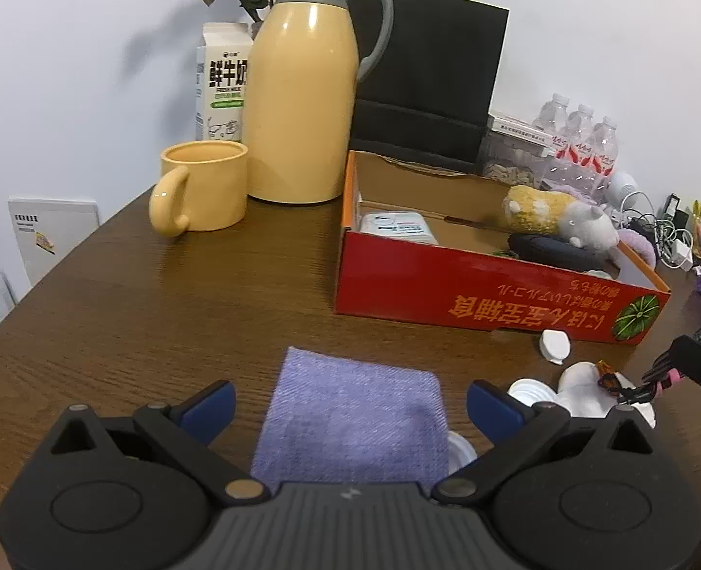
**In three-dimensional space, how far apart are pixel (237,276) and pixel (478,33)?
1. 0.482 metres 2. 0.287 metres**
1

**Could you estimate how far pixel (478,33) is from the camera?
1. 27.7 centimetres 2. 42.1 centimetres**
2

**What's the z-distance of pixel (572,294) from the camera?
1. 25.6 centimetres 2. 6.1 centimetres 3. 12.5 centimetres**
1

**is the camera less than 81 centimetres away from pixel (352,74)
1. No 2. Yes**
2

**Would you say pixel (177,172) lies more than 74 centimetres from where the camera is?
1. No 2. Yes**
1

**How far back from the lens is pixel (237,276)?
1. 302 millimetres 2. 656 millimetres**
1

